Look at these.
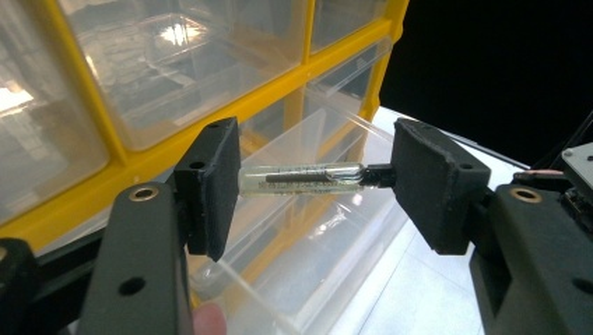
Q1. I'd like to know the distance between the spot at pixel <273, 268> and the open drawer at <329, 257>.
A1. A straight line from the spot at pixel <273, 268> to the open drawer at <329, 257> would be 2.5 inches long.

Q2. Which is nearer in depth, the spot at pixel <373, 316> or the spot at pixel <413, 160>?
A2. Of the spot at pixel <373, 316> and the spot at pixel <413, 160>, the shallower in depth is the spot at pixel <413, 160>.

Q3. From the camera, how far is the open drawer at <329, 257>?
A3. Looking through the camera, the open drawer at <329, 257> is about 13.3 inches away.

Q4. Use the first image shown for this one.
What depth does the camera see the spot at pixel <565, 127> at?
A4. The spot at pixel <565, 127> appears at a camera distance of 32.6 inches.

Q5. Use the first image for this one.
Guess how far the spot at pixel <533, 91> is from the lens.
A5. The spot at pixel <533, 91> lies at roughly 33.0 inches from the camera.

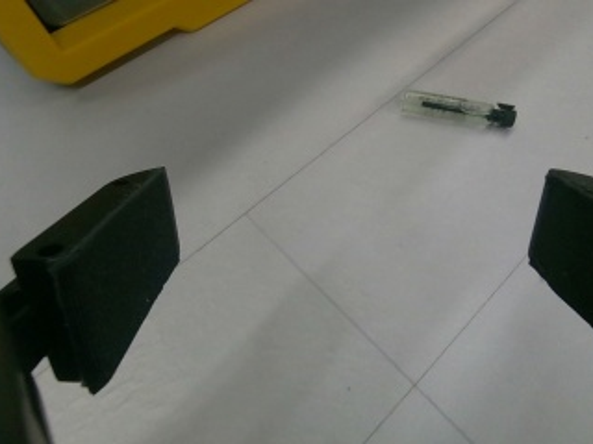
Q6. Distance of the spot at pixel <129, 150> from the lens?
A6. In this image, the depth of the spot at pixel <129, 150> is roughly 7.5 inches.

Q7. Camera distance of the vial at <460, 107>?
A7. The distance between the lens and the vial at <460, 107> is 7.2 inches.

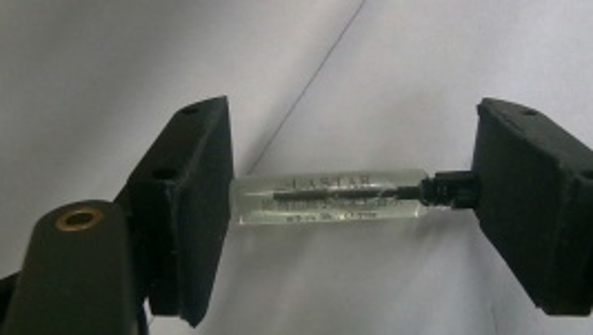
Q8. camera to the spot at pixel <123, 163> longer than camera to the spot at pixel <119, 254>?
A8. Yes

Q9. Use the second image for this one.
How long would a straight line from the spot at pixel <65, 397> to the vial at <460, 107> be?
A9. The real-world distance between the spot at pixel <65, 397> and the vial at <460, 107> is approximately 7.7 inches.

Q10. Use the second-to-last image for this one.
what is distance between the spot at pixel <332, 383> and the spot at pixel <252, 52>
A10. The spot at pixel <252, 52> lies at a distance from the spot at pixel <332, 383> of about 6.6 inches.

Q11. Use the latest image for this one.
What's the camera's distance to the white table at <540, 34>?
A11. As far as I can tell, the white table at <540, 34> is 4.9 inches from the camera.

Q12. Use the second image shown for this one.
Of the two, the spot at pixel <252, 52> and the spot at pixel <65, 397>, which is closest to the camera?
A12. Between the spot at pixel <252, 52> and the spot at pixel <65, 397>, the lens is nearest to the spot at pixel <65, 397>.

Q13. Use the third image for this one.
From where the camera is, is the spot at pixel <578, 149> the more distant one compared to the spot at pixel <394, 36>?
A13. No

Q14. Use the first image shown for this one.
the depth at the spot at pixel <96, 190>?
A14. Looking through the camera, the spot at pixel <96, 190> is about 4.6 inches away.

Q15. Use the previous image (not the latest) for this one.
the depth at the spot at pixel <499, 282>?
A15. The spot at pixel <499, 282> lies at roughly 5.9 inches from the camera.

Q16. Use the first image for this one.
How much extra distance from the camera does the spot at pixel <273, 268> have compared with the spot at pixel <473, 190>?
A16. Depth-wise, the spot at pixel <273, 268> exceeds the spot at pixel <473, 190> by 9.7 inches.

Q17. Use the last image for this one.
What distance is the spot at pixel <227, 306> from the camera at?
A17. The camera is separated from the spot at pixel <227, 306> by 4.4 inches.

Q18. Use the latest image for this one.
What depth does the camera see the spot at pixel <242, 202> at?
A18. The distance between the lens and the spot at pixel <242, 202> is 3.9 inches.

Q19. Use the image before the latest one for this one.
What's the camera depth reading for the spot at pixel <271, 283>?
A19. In camera coordinates, the spot at pixel <271, 283> has a depth of 6.1 inches.

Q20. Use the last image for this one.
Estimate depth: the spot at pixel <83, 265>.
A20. Seen from the camera, the spot at pixel <83, 265> lies at a depth of 2.6 inches.

